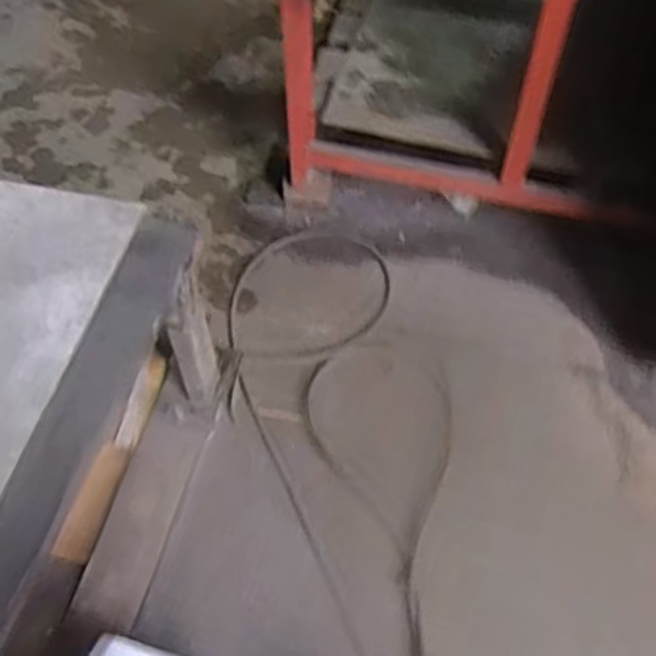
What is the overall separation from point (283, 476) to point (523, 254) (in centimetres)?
78.4

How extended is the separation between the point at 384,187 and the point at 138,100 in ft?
2.385

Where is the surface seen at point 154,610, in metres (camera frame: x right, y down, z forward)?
(-0.306, 0.499, 1.342)

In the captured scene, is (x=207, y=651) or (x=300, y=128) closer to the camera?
(x=207, y=651)

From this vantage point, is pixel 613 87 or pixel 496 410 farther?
pixel 613 87

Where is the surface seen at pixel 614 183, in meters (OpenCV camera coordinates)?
(0.628, -0.314, 1.718)

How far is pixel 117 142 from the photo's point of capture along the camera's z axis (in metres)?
2.089

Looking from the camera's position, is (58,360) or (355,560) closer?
(58,360)

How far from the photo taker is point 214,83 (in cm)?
219.2

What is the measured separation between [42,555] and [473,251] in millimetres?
1225

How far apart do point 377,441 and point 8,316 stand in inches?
27.76

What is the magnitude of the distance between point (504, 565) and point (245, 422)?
574 mm

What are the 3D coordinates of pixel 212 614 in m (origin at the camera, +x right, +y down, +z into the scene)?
(-0.204, 0.506, 1.337)

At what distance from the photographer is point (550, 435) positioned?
1480 millimetres

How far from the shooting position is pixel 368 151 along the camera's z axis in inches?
74.61

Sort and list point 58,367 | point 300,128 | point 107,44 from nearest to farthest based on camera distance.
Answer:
point 58,367 → point 300,128 → point 107,44

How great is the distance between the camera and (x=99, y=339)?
1194mm

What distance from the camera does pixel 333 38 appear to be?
6.245 feet

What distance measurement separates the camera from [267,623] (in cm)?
132.7

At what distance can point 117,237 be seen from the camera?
1294 millimetres

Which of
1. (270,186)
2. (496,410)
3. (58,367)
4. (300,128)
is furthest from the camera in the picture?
(270,186)

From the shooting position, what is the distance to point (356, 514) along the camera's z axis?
144.4cm

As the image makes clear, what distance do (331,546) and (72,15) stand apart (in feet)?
5.946
